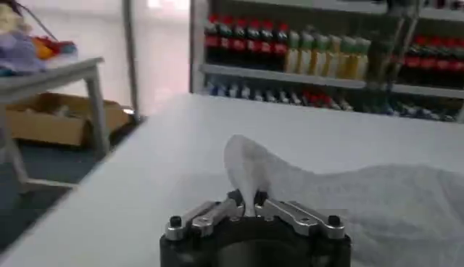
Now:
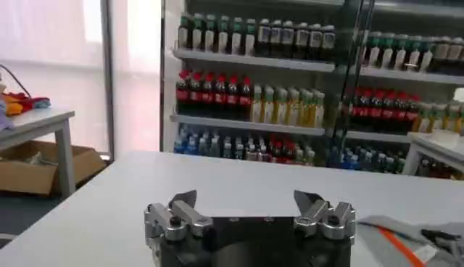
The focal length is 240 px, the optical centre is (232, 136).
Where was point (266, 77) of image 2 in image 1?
[302, 22]
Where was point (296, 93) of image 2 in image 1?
[339, 41]
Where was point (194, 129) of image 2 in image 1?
[222, 81]
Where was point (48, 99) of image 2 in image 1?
[74, 45]
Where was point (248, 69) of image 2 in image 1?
[282, 13]
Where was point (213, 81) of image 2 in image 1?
[246, 26]
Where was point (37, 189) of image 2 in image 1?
[67, 141]
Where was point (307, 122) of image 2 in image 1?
[347, 74]
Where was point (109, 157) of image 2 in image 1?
[132, 111]
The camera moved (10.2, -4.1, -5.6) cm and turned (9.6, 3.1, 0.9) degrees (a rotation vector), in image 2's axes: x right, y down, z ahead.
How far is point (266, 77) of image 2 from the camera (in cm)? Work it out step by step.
Same point in image 1: (302, 22)
Lens distortion: small
With the camera's turn undone = (302, 22) rotated by (-9.6, -3.1, -0.9) degrees = (283, 68)
Shift in x = 283 - 266 = 17 px
Pixels from centre = 283 - 232 = 51 px
Depth = (focal length · move right - pixels from centre · move ahead) / shift = (240 · 10.2 - 51 · (-5.6)) / 17 = (2448 - (-285.6)) / 17 = 2733.6 / 17 = 160.8 cm
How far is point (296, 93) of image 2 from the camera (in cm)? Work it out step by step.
Same point in image 1: (339, 41)
Lens distortion: small
With the camera's turn undone = (339, 41) rotated by (-9.6, -3.1, -0.9) degrees = (318, 85)
Shift in x = 318 - 296 = 22 px
Pixels from centre = 318 - 232 = 86 px
Depth = (focal length · move right - pixels from centre · move ahead) / shift = (240 · 10.2 - 86 · (-5.6)) / 22 = (2448 - (-481.6)) / 22 = 2929.6 / 22 = 133.2 cm
